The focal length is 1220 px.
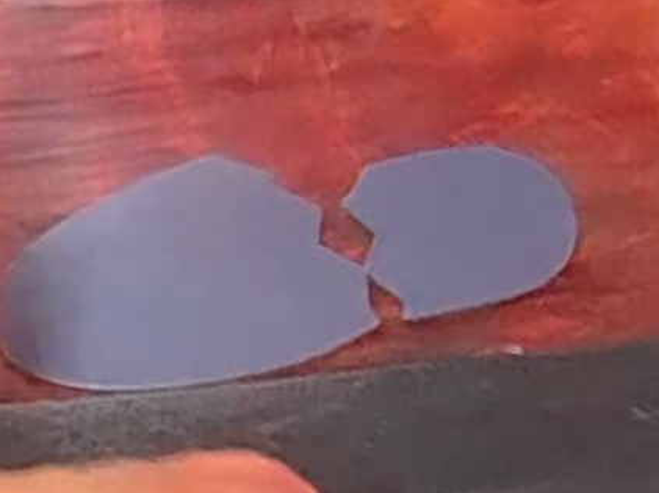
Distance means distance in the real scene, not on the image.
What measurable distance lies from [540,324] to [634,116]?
0.112 meters

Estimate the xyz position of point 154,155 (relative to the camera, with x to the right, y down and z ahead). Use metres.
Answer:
(-0.070, -0.036, 0.489)

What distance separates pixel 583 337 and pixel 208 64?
0.648 ft

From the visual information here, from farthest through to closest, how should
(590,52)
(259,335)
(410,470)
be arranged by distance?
1. (590,52)
2. (259,335)
3. (410,470)

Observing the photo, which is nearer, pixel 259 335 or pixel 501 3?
pixel 259 335

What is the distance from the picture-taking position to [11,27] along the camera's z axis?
530 millimetres

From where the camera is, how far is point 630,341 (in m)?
0.422

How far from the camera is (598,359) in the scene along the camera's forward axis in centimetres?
41.7

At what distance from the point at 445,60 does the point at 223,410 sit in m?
0.197

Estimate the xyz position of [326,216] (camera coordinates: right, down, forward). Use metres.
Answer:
(-0.001, -0.011, 0.462)

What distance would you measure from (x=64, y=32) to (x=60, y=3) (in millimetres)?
21

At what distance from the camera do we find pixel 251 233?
46.1 cm

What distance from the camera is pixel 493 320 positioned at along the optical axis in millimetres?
433

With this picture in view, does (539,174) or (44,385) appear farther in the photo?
(539,174)

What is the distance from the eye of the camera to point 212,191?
473 mm

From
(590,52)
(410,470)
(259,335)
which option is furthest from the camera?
(590,52)

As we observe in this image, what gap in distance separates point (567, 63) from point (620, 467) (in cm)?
19.8

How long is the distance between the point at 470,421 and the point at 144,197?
15.8 centimetres

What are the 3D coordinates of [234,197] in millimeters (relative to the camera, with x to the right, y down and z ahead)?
(-37, -19, 471)

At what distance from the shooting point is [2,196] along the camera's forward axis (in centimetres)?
47.5

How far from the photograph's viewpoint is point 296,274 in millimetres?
448

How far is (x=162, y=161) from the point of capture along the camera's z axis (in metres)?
0.487

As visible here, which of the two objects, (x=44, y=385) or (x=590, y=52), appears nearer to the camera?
(x=44, y=385)
